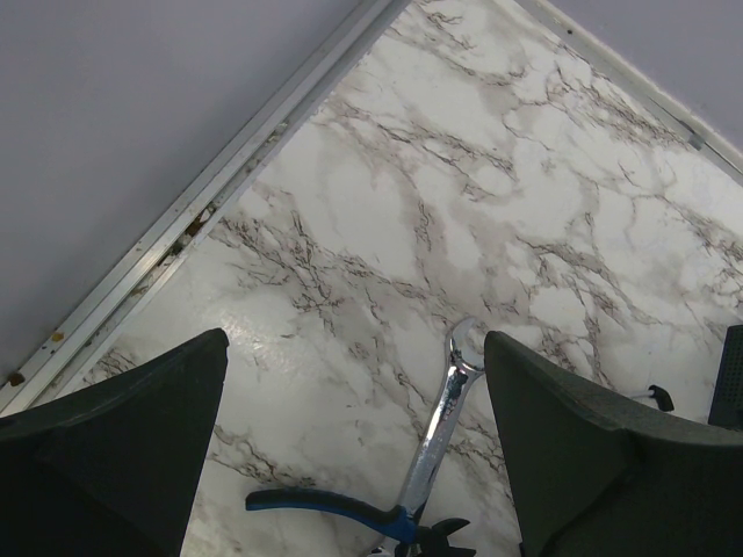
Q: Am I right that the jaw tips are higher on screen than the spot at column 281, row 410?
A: Yes.
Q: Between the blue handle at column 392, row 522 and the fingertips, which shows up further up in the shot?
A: The fingertips.
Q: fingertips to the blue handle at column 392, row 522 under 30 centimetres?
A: Yes.
